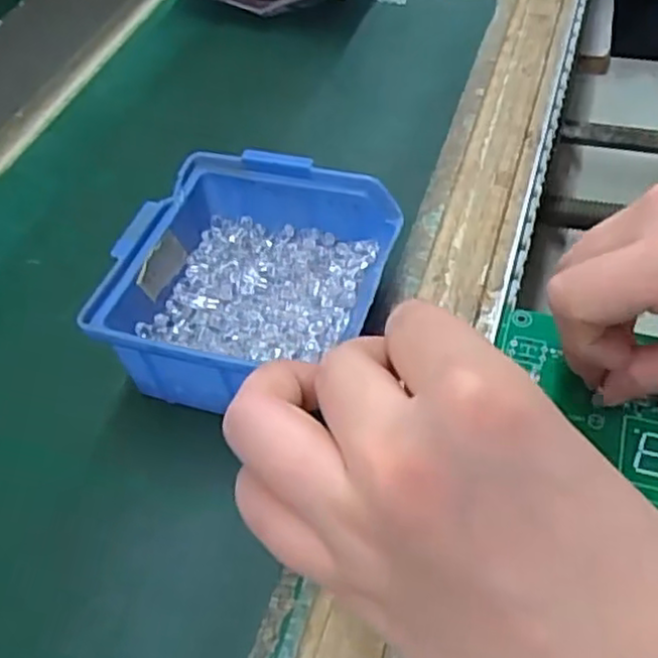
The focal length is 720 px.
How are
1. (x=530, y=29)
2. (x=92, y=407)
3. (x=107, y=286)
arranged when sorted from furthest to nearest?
1. (x=530, y=29)
2. (x=92, y=407)
3. (x=107, y=286)

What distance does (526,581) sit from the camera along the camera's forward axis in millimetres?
143

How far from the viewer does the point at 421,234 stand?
33.3 centimetres

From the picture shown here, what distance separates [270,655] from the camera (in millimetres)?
222

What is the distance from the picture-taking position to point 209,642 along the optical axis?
228mm

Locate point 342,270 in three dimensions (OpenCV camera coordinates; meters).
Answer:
(0.005, -0.025, 0.301)

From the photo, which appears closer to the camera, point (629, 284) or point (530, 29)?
point (629, 284)

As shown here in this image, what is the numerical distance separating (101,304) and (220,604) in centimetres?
11.4

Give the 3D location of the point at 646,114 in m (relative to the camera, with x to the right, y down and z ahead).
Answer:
(0.260, -0.176, 0.586)

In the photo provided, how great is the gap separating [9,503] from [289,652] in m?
0.12

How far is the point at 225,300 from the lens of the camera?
30.4 centimetres

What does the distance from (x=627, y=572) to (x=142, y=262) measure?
0.667ft

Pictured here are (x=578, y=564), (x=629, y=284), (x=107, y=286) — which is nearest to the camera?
(x=578, y=564)

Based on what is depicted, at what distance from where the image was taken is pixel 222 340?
11.63 inches

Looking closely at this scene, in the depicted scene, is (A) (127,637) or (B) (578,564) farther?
(A) (127,637)

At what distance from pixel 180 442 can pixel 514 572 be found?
162 millimetres

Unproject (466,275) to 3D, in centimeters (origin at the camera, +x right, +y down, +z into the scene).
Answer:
(6.1, -2.4, 31.8)

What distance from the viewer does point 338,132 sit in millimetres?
394

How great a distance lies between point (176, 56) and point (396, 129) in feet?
0.53

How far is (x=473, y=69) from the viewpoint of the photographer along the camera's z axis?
416mm

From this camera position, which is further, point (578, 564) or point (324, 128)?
point (324, 128)

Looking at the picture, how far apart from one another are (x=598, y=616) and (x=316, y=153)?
296 millimetres

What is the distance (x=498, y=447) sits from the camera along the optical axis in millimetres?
143
